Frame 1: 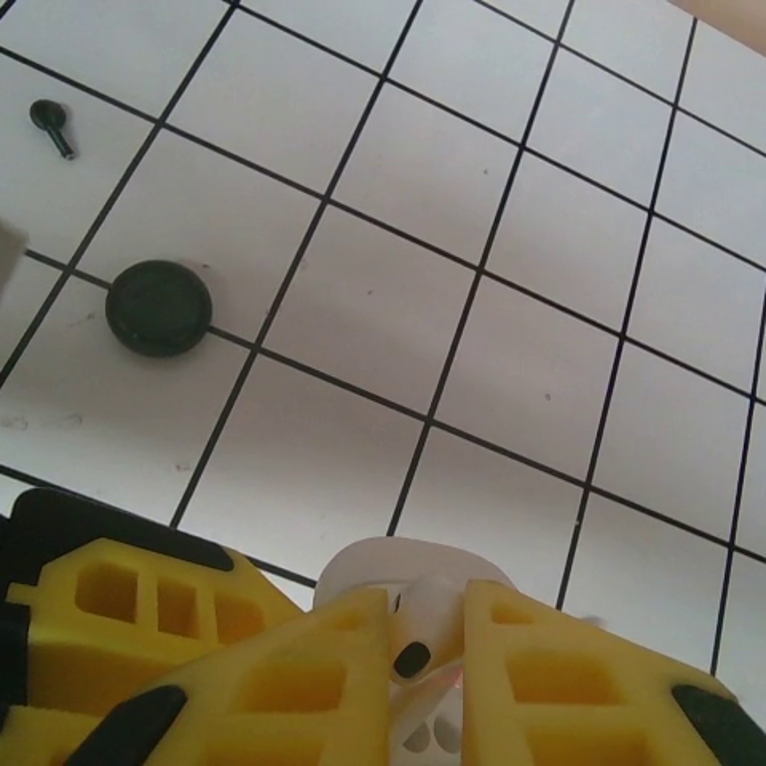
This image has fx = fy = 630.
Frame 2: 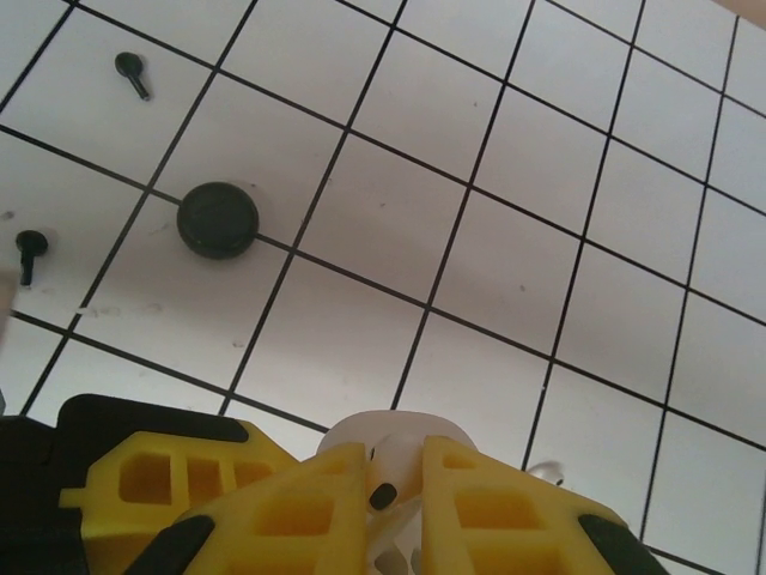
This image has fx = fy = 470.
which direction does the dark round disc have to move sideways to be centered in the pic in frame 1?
right
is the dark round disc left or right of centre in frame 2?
left
